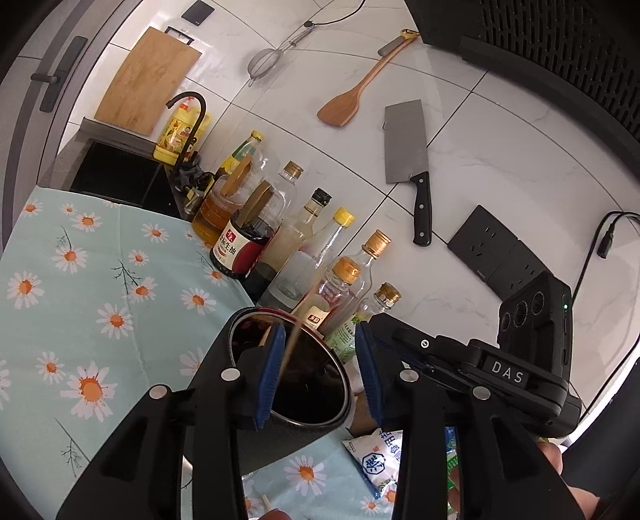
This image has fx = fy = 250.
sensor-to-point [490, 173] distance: 32 cm
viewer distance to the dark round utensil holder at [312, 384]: 20 cm
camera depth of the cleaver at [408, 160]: 39 cm
